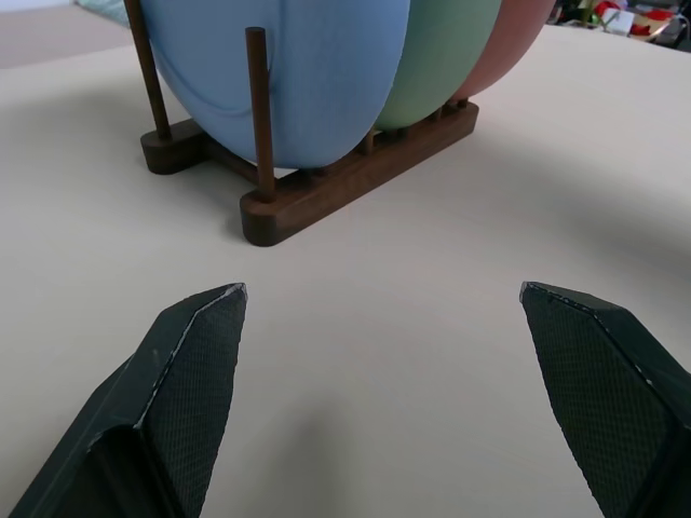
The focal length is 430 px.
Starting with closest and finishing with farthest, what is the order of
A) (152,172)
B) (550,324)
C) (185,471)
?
(185,471) < (550,324) < (152,172)

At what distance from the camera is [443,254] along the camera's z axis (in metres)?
0.21

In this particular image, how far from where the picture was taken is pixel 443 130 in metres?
0.29

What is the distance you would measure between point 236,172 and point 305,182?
50mm

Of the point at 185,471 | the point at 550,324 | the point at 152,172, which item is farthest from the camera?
the point at 152,172

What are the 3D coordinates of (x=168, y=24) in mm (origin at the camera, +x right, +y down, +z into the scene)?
(-86, -115, 203)

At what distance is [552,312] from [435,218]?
0.497ft

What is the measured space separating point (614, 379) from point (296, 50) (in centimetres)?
14.8

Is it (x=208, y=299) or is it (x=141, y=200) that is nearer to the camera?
(x=208, y=299)

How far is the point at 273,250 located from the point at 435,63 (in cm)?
12.3

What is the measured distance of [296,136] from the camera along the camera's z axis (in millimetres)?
187

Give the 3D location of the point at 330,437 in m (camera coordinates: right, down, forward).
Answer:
(-0.005, 0.055, 0.132)

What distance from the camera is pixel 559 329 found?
8.5 centimetres

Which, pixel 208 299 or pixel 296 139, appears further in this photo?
pixel 296 139

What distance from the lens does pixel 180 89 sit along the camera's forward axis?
0.22 meters

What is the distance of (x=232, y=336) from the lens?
9.3 centimetres

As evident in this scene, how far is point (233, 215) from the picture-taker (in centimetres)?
22.6

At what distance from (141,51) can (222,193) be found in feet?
0.27

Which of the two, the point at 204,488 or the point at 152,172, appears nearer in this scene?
the point at 204,488

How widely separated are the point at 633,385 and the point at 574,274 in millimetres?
156

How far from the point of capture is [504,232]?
22.9 cm

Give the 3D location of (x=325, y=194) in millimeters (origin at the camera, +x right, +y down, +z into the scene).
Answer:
(-11, -35, 224)

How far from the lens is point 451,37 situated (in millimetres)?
197
